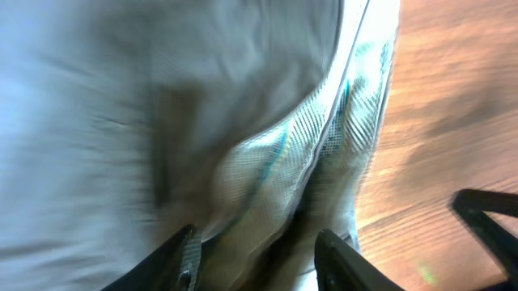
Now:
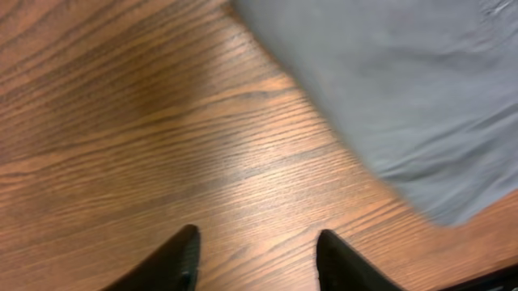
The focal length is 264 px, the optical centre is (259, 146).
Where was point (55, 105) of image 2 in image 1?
out of view
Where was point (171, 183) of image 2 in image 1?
out of view
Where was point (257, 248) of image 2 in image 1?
out of view
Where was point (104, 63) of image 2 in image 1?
out of view
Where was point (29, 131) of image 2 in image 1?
out of view
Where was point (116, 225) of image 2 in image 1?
out of view
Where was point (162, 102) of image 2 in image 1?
out of view
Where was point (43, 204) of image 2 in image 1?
out of view
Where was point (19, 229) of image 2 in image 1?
out of view
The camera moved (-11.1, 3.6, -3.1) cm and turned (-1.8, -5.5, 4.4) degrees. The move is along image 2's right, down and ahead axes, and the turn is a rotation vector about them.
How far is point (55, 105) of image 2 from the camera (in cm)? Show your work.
In image 1: out of view, so can't triangulate
Estimated depth ≈ 18.4 cm
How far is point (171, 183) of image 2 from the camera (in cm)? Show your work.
In image 1: out of view, so can't triangulate
Estimated depth ≈ 22.8 cm
